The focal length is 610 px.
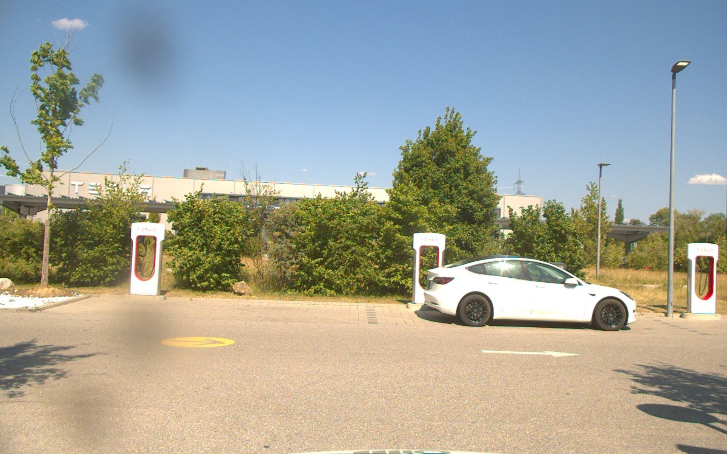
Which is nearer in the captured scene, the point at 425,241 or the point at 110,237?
the point at 425,241

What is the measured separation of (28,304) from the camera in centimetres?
1307

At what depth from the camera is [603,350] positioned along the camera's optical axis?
9455mm

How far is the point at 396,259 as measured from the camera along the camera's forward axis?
18907 mm

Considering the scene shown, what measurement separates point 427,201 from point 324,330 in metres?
9.81

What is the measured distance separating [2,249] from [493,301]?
13.6 meters

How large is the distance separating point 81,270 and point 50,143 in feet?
12.1

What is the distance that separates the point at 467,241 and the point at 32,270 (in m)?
12.9

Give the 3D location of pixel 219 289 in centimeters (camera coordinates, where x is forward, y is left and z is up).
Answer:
(1751, 430, -182)

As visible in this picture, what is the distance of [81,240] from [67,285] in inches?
50.5

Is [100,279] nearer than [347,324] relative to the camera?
No

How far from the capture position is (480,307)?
12.8 metres

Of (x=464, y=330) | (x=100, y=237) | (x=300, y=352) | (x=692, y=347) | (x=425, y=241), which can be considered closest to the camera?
(x=300, y=352)

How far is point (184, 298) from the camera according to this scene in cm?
1519

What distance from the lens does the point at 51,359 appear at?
23.4ft

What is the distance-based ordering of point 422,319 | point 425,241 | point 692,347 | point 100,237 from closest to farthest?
point 692,347 < point 422,319 < point 425,241 < point 100,237

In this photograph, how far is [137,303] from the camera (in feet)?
46.8

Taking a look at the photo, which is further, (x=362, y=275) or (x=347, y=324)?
(x=362, y=275)

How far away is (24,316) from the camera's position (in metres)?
11.5

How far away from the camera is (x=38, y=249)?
17.3m

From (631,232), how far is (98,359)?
63.2m

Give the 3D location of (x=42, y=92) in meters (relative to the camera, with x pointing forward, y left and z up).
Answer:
(15.33, 8.20, 3.13)

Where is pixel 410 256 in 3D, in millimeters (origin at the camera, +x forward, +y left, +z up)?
(17747, -1199, -925)
